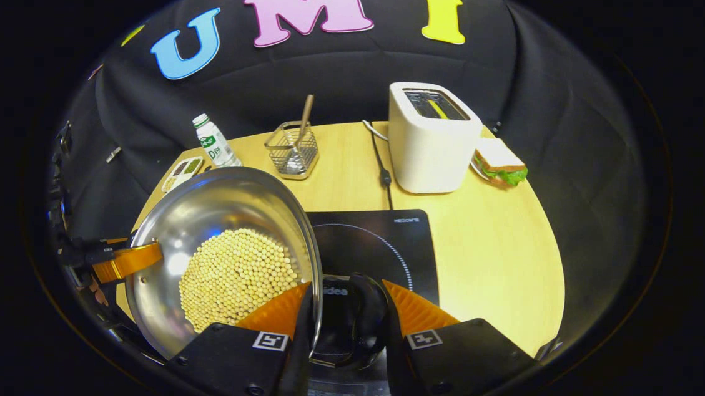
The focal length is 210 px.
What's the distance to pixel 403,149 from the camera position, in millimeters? 302
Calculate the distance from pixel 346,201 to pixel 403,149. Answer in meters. 0.150
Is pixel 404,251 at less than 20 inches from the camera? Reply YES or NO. YES
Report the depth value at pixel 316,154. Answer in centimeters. 44.8
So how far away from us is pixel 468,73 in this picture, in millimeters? 497
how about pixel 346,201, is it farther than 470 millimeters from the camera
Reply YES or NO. NO
